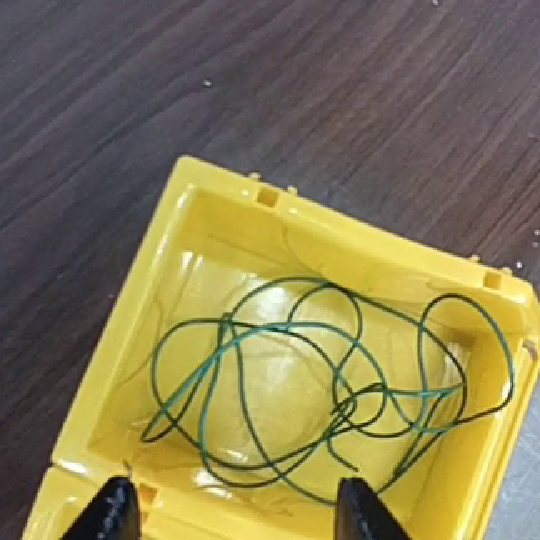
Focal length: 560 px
### In 3D, how far are the fingertips from the yellow bin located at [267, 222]?
About 12.6 cm

